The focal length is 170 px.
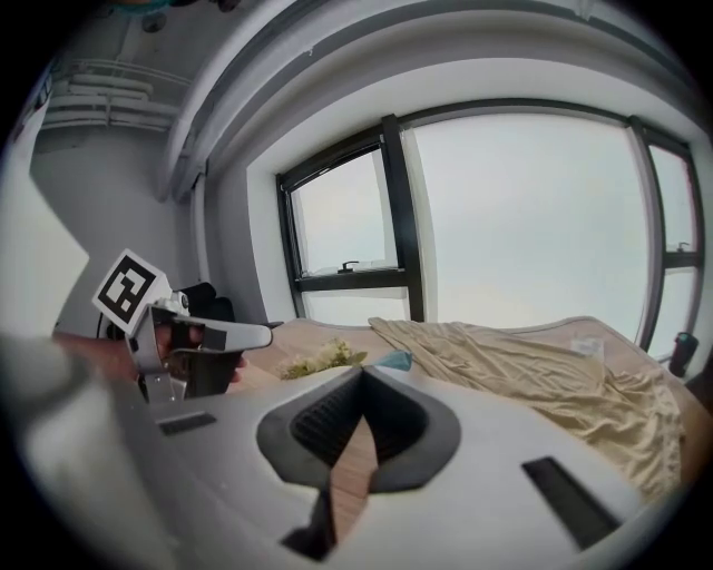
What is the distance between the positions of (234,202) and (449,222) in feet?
4.821

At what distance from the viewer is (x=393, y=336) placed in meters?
0.548

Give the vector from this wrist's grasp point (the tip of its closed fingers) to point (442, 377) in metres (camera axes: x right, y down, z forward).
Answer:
(0.187, 0.156, 0.210)

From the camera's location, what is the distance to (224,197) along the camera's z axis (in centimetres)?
112.3

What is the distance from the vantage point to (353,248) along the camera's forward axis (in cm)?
106.7

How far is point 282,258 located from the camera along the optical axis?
3.891ft

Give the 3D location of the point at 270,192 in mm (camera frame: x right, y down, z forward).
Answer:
(-676, -681, 1090)

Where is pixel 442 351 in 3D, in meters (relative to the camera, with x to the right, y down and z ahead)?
(0.218, 0.182, 0.399)

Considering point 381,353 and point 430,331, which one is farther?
point 430,331

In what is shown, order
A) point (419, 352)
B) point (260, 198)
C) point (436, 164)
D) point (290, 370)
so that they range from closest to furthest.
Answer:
point (290, 370)
point (419, 352)
point (436, 164)
point (260, 198)

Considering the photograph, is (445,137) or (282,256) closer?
(445,137)

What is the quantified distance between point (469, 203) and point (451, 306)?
0.553m

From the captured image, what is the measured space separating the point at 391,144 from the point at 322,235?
0.724m

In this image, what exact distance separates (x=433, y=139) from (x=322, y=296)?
1237 millimetres

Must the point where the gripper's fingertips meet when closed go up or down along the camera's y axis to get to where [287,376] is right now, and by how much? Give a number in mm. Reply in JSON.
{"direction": "down", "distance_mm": 189}

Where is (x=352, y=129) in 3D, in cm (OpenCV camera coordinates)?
(-4.4, -89.8, 78.7)

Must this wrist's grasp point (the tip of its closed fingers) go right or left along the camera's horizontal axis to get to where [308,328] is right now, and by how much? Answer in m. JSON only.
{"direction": "left", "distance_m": 0.235}

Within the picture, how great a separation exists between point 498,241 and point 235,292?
1.826 meters

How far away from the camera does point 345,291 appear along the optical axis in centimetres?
113.2

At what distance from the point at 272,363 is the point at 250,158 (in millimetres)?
1279

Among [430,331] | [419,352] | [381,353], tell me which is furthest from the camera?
[430,331]

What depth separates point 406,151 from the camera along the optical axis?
742 millimetres

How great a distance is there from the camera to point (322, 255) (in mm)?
1193

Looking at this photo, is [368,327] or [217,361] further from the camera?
[368,327]

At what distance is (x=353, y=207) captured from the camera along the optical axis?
3.298ft

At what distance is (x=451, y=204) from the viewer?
0.755 metres

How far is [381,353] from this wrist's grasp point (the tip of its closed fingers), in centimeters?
41.2
